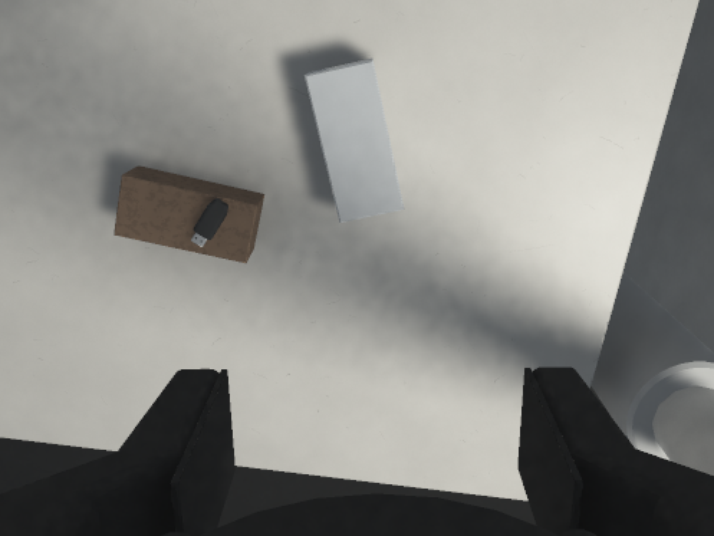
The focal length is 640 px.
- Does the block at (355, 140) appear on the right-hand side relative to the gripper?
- no
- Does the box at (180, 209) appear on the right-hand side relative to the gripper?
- no
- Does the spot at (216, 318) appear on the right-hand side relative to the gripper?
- no
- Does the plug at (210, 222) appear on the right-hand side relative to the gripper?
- no
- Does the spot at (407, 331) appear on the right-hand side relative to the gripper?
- yes
